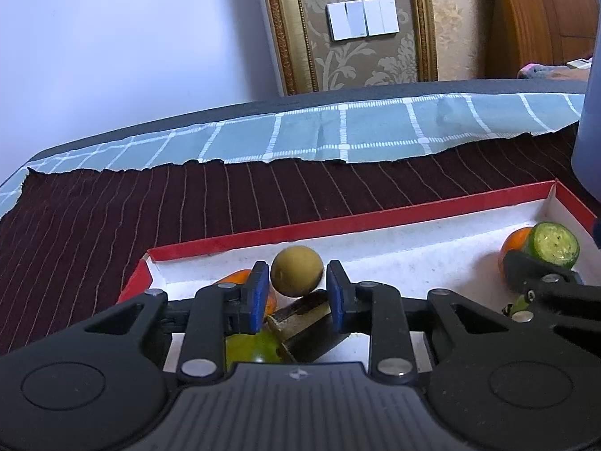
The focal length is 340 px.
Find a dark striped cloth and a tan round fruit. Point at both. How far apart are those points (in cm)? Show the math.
Dark striped cloth: at (61, 255), depth ≈ 28.5 cm
Tan round fruit: at (297, 267), depth ≈ 14.4 cm
Gap in the image plane ≈ 25.2 cm
Depth gap = 28.5 - 14.4 = 14.1 cm
Total distance = √(gap in the image plane² + depth gap²) = √(25.2² + 14.1²) = 28.9 cm
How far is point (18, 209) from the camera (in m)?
0.391
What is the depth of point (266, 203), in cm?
29.9
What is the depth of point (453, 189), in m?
0.269
